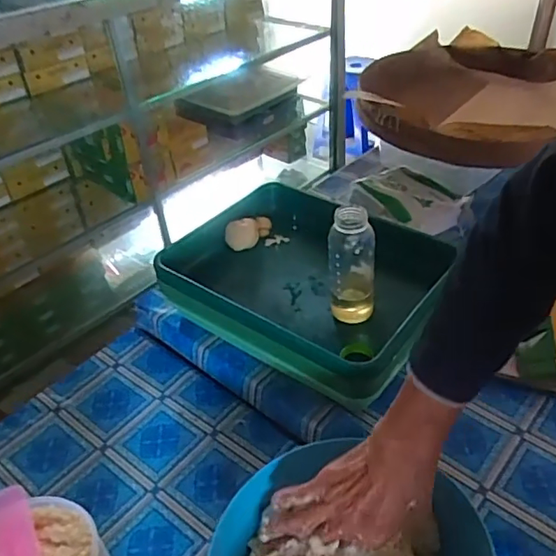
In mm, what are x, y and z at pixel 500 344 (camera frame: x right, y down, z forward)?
(178, 53, 416)

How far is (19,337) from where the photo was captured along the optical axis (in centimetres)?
144.0

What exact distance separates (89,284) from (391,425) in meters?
1.219

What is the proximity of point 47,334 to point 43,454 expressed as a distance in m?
0.851

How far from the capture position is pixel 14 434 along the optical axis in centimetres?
71.7

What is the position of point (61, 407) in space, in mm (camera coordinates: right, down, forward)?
(-287, 173, 740)

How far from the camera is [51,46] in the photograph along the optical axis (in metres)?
1.261

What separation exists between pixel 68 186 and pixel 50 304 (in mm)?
311

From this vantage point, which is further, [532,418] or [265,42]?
[265,42]

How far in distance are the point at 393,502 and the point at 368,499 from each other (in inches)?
0.83

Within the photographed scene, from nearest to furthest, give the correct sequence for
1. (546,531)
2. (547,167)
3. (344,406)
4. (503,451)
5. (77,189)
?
(547,167)
(546,531)
(503,451)
(344,406)
(77,189)

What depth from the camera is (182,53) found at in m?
1.399

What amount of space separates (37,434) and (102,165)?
0.757 metres

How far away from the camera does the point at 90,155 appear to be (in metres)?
1.317

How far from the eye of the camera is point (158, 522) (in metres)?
0.606

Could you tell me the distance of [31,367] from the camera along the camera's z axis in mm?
1443

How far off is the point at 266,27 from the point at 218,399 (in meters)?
1.372

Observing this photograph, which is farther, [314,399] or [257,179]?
[257,179]

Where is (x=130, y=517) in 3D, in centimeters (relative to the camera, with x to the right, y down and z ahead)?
(-16.4, 26.8, 61.4)

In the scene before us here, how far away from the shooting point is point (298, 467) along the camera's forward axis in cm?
54.3

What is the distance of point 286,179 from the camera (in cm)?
184.4

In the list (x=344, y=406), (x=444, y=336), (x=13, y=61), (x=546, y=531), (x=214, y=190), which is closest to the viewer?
(x=444, y=336)

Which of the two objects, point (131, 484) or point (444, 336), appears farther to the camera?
point (131, 484)
